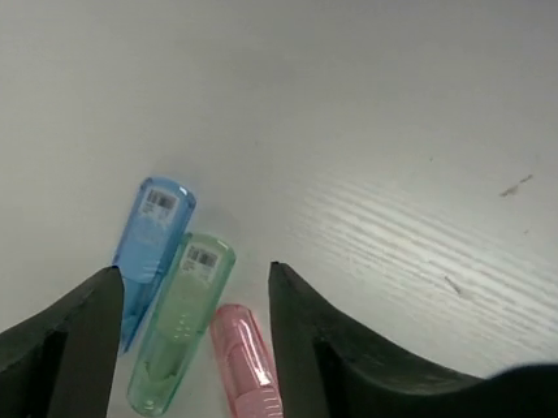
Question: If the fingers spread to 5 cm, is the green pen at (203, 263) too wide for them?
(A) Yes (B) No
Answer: B

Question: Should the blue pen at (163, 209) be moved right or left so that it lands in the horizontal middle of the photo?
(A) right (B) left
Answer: A

